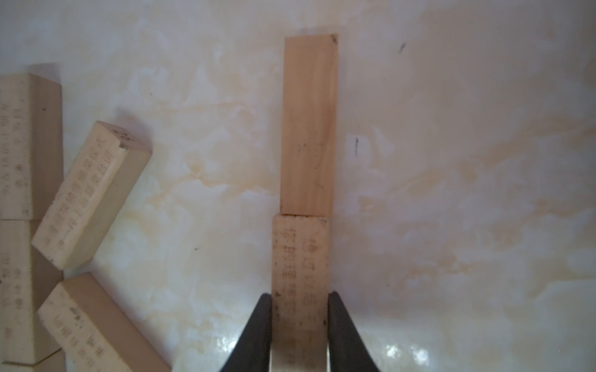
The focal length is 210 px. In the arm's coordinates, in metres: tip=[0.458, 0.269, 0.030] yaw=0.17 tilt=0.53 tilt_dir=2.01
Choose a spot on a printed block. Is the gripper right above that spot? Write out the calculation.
Printed block: pixel (300, 258)
Where the gripper would land: (296, 305)
Offset right in the picture ≈ 0.002 m
Offset up in the picture ≈ 0.023 m
Picture right, in the arm's axes = (cos(yaw), sin(yaw)) = (cos(0.17), sin(0.17)) = (0.986, 0.169)
Picture up, in the arm's axes = (-sin(yaw), cos(yaw)) = (-0.169, 0.986)
Move = offset right * picture right + offset up * picture up = 0.002 * (0.986, 0.169) + 0.023 * (-0.169, 0.986) = (-0.002, 0.023) m
New position = tip + move = (0.458, 0.269) + (-0.002, 0.023) = (0.456, 0.292) m
Distance to move = sqrt((-0.002)^2 + 0.023^2) = 0.023 m
Lined up (within 0.02 m)? 0.023 >= 0.02, so no
